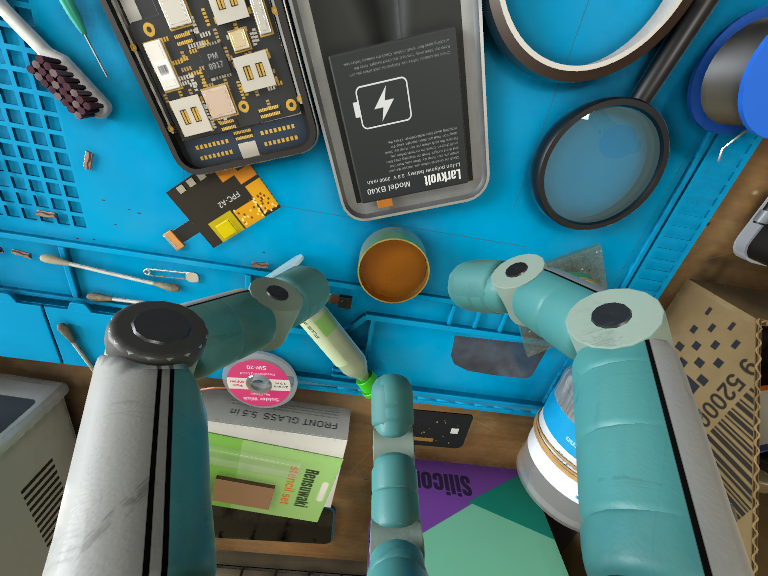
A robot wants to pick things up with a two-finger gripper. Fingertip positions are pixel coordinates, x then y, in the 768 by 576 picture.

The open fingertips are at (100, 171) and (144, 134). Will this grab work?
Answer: No

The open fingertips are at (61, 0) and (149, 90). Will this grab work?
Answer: No

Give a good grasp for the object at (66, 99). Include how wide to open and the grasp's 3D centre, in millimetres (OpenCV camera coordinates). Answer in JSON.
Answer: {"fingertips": [[57, 112], [98, 64]], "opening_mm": 32, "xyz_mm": [-136, -88, 152]}

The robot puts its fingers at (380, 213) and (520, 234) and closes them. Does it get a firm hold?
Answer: No

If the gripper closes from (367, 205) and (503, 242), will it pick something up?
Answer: No

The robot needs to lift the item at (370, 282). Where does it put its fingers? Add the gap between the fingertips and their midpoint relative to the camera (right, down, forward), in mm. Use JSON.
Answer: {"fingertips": [[340, 264], [446, 257]], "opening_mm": 61, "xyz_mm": [5, -15, 195]}

